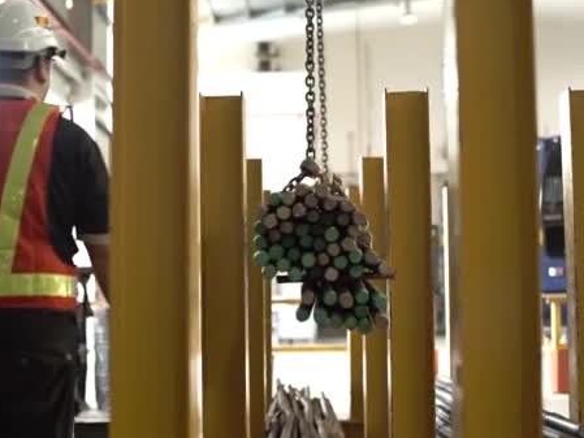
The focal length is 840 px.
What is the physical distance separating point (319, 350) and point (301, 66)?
17.6 ft

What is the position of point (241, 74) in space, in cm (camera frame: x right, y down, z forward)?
(-81, -231, 1349)

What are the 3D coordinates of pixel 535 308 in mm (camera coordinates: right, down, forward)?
(547, 202, 1921)

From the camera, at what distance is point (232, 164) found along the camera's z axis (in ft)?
11.3

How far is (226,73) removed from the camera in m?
14.0

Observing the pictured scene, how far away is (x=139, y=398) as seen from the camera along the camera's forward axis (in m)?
1.86

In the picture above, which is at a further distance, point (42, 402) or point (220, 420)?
point (220, 420)

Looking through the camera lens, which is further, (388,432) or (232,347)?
(388,432)

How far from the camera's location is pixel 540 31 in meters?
14.6

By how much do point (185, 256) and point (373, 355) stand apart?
113 inches

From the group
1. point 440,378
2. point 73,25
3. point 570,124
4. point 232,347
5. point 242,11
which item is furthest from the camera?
point 242,11

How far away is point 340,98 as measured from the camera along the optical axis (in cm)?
1455

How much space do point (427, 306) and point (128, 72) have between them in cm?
242

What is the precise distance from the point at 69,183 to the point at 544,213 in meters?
8.13

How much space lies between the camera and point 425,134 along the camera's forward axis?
13.3 ft

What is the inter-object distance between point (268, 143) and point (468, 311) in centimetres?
1203

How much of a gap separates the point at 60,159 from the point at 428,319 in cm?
226

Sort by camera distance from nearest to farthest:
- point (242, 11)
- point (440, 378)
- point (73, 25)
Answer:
point (440, 378)
point (73, 25)
point (242, 11)

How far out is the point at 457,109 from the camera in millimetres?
1960

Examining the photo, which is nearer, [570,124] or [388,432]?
[570,124]

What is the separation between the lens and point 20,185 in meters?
2.19

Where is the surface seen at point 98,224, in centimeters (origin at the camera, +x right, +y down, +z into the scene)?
(-53, 1, 228)

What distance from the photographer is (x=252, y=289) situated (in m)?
4.28
